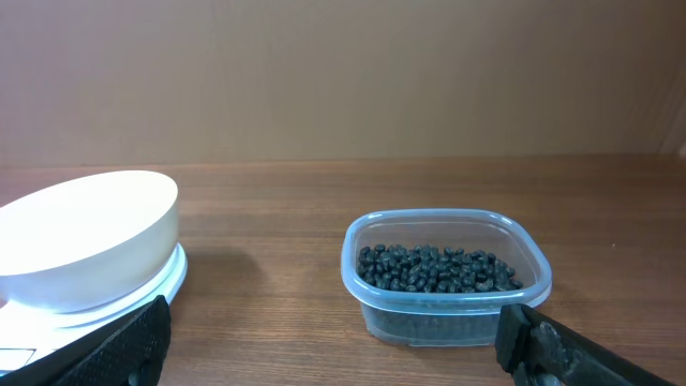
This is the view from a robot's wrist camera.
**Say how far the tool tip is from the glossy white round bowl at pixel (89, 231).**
38.8 cm

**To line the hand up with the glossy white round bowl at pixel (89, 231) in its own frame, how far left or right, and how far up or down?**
27.2 cm to the left, 12.2 cm down

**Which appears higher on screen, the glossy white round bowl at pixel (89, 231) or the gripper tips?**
the glossy white round bowl at pixel (89, 231)

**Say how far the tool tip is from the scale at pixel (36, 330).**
33.7 cm

